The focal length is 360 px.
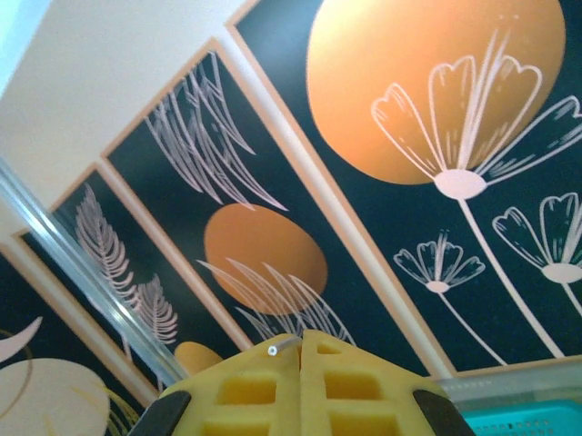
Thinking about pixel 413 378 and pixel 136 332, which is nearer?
pixel 413 378

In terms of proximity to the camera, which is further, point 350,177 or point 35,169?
point 35,169

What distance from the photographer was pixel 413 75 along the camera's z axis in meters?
0.400

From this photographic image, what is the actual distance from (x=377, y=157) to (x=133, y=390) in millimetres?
746

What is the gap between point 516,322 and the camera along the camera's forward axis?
1.624ft

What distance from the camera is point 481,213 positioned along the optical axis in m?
0.444

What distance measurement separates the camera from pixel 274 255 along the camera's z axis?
1.973 ft

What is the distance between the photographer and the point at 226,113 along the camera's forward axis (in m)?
0.510

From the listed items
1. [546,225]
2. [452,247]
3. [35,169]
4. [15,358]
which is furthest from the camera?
[35,169]

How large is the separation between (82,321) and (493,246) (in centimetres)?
80.8

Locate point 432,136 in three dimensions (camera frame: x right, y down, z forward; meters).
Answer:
(0.168, -0.101, 0.423)

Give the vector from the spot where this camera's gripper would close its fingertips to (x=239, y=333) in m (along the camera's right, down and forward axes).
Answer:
(-0.107, 0.195, 0.641)

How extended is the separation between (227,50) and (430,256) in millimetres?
389

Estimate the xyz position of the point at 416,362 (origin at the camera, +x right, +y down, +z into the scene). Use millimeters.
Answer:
(211, 236, 597)

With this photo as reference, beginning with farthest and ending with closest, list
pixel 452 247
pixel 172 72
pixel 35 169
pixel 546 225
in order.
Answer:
1. pixel 35 169
2. pixel 172 72
3. pixel 452 247
4. pixel 546 225

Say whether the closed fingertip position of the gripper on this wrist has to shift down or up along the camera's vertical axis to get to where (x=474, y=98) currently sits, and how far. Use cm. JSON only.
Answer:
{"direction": "up", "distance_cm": 16.9}

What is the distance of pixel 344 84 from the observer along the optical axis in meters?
0.432

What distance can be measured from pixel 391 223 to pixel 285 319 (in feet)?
0.939

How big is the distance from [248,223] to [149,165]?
0.654 ft

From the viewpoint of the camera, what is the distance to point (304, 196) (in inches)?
20.75

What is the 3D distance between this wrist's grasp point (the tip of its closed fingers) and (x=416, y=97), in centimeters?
39.0

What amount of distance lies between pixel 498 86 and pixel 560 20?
70 mm

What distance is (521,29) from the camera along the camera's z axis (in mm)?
347

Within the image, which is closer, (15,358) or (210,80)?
(210,80)

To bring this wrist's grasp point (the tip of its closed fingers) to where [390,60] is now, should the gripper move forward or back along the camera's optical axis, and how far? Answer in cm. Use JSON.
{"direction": "forward", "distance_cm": 30.9}

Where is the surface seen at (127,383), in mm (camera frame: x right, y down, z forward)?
(-368, 366, 804)

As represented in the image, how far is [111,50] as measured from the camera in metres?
0.531
